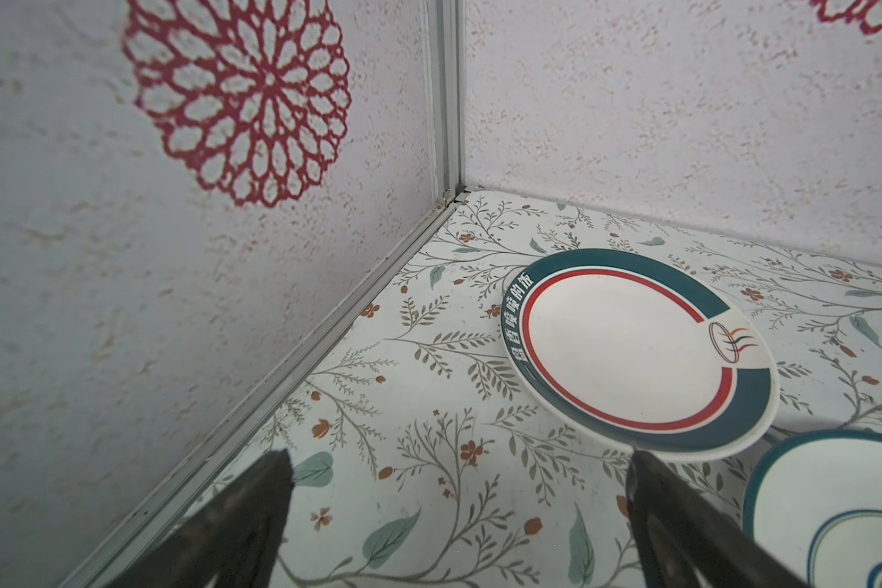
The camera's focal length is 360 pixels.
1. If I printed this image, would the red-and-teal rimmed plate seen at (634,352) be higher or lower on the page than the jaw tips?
higher
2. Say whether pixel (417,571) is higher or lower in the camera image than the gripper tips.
lower
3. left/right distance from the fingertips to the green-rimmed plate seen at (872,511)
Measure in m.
0.211 m to the right
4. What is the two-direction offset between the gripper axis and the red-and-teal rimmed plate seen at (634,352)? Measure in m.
0.132 m to the right and 0.080 m down
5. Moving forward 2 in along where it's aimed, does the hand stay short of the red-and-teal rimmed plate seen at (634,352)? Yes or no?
yes
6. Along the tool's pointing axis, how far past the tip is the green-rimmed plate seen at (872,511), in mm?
45 mm
